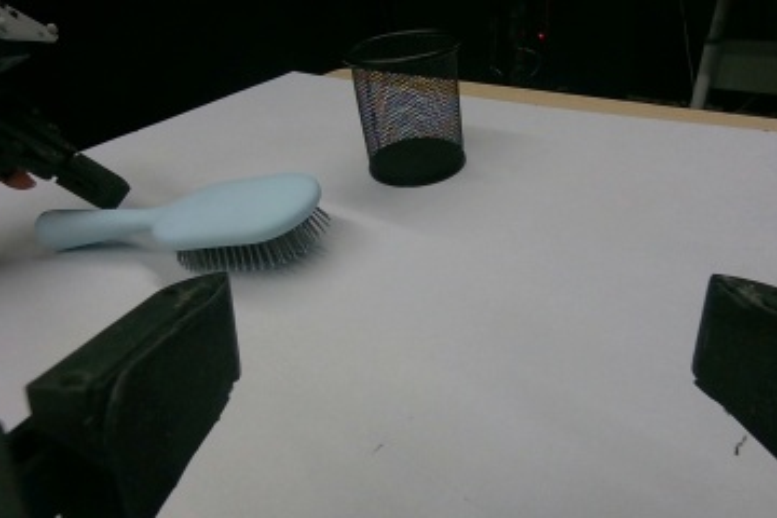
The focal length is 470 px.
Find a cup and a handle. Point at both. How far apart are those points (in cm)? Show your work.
Cup: at (402, 63), depth ≈ 31.5 cm
Handle: at (67, 229), depth ≈ 33.9 cm
Offset across the image ≈ 26.9 cm
Depth offset = 33.9 − 31.5 = 2.4 cm
Straight-line distance = √(offset across the image² + depth offset²) = √(26.9² + 2.4²) = 27.0 cm
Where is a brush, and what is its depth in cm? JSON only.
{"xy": [247, 223], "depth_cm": 27.7}
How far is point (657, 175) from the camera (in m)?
0.344
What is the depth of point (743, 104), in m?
1.694
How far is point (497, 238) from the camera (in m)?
0.305
